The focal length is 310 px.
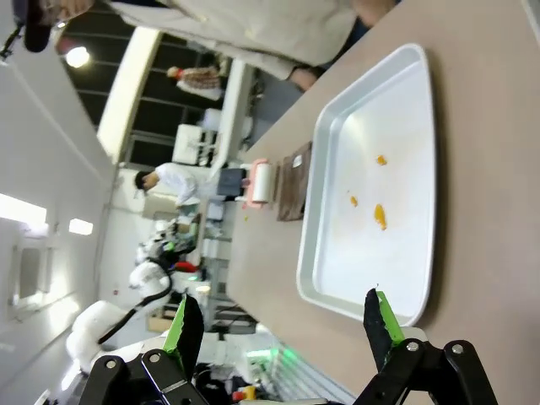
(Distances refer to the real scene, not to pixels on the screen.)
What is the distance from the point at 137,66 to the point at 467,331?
19.722ft

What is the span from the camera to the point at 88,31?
4.193 metres

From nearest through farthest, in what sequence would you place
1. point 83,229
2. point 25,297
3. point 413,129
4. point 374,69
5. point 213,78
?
1. point 413,129
2. point 374,69
3. point 25,297
4. point 83,229
5. point 213,78

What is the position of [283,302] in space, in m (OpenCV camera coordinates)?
(0.032, 0.208, 0.660)

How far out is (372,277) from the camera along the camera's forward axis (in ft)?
1.273

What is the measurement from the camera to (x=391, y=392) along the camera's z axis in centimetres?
6.9

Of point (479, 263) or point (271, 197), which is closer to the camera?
point (479, 263)

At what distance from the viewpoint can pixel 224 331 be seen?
8.020 feet

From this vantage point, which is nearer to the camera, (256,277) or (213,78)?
(256,277)

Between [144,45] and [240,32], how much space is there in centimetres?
551.5

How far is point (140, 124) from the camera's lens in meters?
5.378

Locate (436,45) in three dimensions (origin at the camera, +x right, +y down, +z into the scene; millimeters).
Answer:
(215, -209, 316)

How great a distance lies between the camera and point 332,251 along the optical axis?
502 mm

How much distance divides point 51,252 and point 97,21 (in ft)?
13.881

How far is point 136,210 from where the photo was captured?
16.984ft

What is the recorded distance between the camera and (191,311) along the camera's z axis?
0.420 feet

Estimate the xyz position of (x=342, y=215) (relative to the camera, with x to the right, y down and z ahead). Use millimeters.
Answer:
(118, 12, 492)

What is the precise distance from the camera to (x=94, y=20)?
13.869ft

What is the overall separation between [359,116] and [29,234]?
3.120m

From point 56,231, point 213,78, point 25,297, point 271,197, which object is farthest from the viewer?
point 213,78

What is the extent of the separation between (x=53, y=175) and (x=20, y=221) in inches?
31.09

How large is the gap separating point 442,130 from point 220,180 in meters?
0.690

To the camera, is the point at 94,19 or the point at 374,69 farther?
the point at 94,19
